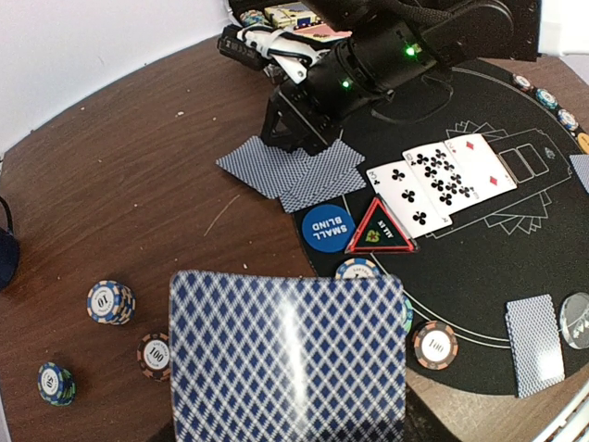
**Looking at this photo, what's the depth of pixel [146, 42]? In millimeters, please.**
446 mm

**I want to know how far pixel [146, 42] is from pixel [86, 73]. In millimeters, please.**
123 mm

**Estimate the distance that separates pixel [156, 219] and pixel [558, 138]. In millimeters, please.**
546 mm

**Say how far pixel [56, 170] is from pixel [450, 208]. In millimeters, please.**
516 mm

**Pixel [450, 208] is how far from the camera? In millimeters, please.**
290 mm

